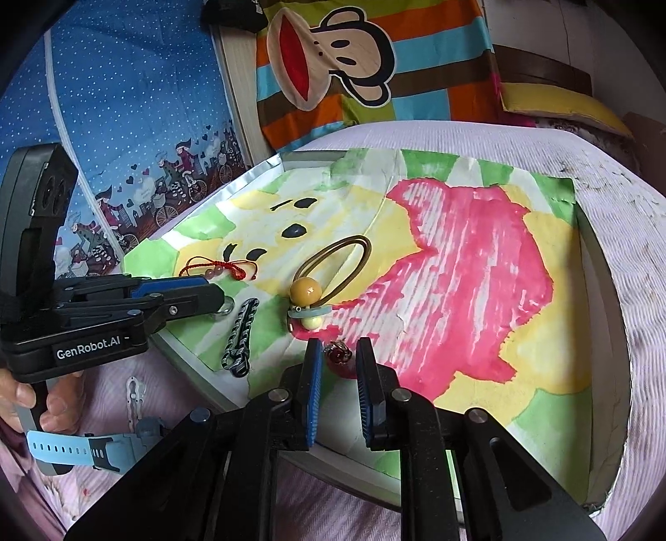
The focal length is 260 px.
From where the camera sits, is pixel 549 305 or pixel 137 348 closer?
pixel 137 348

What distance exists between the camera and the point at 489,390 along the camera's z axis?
0.341ft

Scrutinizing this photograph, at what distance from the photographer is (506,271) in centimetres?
15.1

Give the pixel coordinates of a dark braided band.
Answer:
[240,337]

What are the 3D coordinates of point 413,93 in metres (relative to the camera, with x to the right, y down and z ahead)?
(0.399, -0.956, 0.999)

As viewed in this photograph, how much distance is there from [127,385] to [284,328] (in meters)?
0.138

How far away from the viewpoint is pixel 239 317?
16.2 cm

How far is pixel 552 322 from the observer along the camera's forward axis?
0.116m

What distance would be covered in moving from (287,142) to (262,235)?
1.206 metres

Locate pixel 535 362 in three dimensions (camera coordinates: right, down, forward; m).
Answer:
(0.112, 0.046, 0.105)

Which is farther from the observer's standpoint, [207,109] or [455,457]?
[207,109]

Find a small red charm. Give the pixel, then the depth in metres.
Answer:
[339,354], 0.132 metres

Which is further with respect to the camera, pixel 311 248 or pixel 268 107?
pixel 268 107

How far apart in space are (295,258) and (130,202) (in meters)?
0.804

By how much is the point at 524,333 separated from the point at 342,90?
4.231ft

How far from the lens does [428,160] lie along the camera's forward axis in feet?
0.718

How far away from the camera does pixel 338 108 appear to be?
1.013 metres

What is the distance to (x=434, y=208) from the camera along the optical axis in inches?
8.04

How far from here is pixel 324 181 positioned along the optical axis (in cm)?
27.1

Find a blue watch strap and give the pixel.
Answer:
[75, 449]
